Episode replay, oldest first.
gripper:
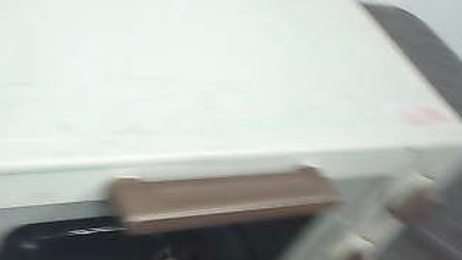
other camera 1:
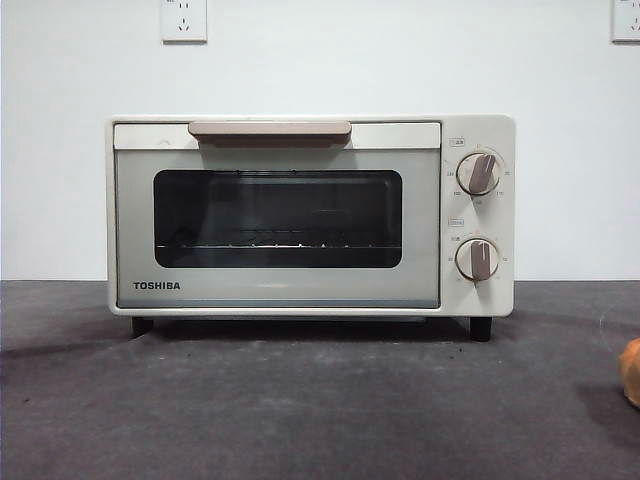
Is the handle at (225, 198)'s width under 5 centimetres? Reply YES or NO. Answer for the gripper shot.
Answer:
YES.
